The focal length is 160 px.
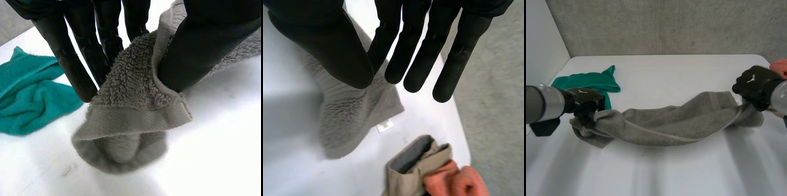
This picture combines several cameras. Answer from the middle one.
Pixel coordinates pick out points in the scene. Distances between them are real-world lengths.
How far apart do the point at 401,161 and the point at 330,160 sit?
167 millimetres

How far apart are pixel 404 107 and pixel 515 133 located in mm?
450

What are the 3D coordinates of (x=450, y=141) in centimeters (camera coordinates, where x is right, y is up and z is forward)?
(21.1, -16.2, 57.9)

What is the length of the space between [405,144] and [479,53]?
46.1 centimetres

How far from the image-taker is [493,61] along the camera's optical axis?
58.2 centimetres

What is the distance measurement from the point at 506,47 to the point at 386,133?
0.51 metres

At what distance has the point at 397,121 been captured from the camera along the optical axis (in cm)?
39.8

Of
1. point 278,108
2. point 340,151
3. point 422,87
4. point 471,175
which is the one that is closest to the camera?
point 278,108

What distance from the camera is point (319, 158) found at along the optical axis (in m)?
0.25

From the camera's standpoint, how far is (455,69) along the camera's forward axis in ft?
0.38

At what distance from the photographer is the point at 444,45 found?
0.68 metres

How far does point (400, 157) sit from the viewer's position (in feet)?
1.22

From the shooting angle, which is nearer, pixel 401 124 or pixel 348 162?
pixel 348 162

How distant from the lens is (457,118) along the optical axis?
2.215ft

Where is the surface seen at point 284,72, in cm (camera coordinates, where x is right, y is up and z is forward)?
(-16.5, 3.7, 24.5)

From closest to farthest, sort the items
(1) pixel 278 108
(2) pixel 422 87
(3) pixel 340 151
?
1. (1) pixel 278 108
2. (3) pixel 340 151
3. (2) pixel 422 87

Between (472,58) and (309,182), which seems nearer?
(309,182)

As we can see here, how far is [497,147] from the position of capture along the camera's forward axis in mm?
619

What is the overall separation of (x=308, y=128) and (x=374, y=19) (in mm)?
325

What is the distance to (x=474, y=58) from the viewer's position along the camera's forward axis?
0.62m

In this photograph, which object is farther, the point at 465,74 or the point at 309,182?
the point at 465,74

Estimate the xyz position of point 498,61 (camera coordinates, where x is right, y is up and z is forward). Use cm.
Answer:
(38.1, 12.6, 57.2)
